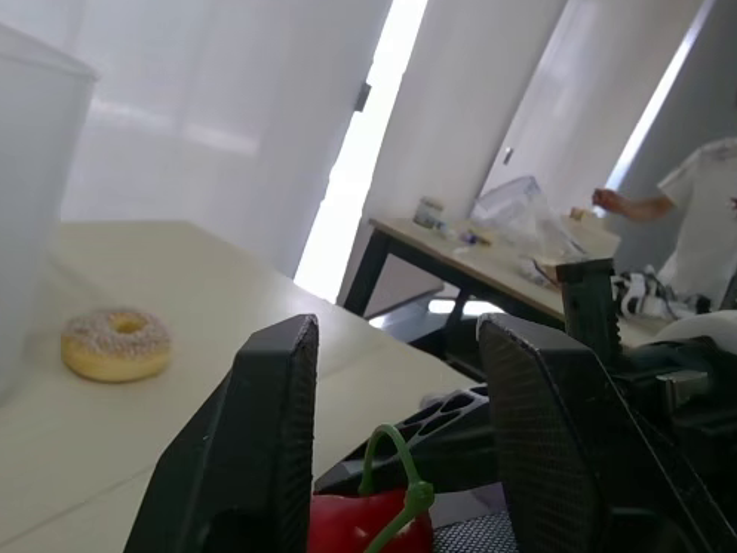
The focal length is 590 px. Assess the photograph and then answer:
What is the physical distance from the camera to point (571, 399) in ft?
0.223

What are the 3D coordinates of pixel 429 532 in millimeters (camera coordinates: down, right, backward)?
(46, 11, -104)

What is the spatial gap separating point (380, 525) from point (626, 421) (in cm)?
5.1

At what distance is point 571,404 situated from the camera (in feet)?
0.221

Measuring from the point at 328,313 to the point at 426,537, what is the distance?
0.646 metres

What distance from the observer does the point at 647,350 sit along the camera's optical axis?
0.476 ft

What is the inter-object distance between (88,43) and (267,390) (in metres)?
0.861

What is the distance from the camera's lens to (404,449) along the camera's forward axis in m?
0.107

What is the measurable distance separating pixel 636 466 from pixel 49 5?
85.7cm

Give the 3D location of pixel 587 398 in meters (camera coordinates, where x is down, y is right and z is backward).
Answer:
(0.014, 0.025, -0.068)

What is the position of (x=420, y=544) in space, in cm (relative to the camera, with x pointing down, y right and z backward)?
(4.7, 0.9, -10.1)

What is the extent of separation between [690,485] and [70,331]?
0.459m

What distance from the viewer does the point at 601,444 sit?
0.063 m

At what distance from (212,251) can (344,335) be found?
0.226 metres

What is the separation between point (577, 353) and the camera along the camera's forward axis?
0.074 m

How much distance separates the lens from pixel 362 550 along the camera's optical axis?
0.321 ft

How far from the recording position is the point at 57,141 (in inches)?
12.88

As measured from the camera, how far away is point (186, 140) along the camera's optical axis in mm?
998
